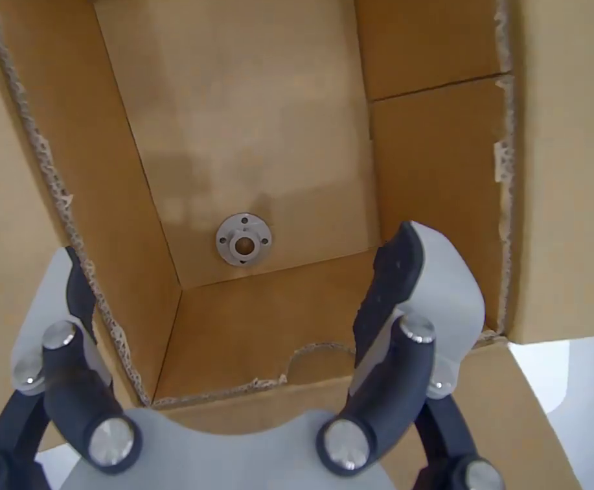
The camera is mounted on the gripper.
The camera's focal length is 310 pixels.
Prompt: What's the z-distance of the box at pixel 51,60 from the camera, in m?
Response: Roughly 0.140 m from the viewpoint.

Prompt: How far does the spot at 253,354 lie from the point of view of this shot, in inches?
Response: Looks like 8.6 in.

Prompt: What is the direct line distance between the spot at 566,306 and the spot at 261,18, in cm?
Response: Estimated: 29.7 cm.

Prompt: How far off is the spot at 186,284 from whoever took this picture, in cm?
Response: It's 31.4 cm away.

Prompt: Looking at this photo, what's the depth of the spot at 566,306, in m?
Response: Around 0.192 m.

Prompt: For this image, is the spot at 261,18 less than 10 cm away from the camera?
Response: nope

